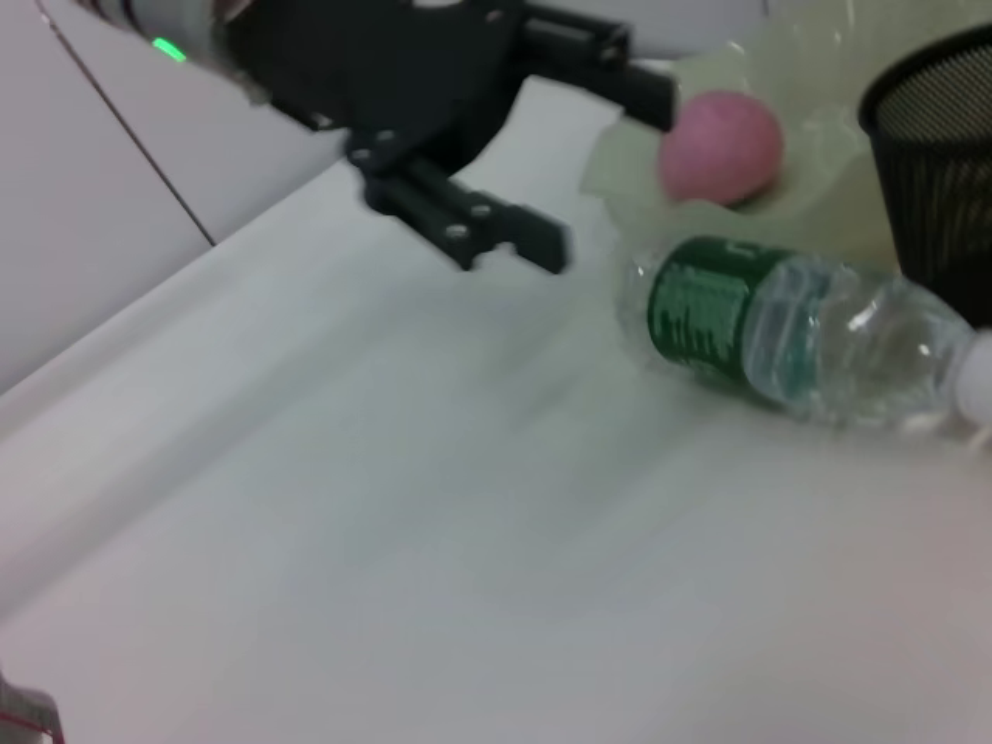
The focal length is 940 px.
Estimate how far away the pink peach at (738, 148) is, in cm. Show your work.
Physical size ≈ 6.3 cm
Edge pixels: (659, 148), (783, 148)
Size in pixels = 783 - 659 = 124 px
Distance = focal length × physical size / size in pixels = 940 × 6.3 / 124 = 47.8 cm
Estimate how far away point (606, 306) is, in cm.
50.6
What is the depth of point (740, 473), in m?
0.371
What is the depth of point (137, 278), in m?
0.854
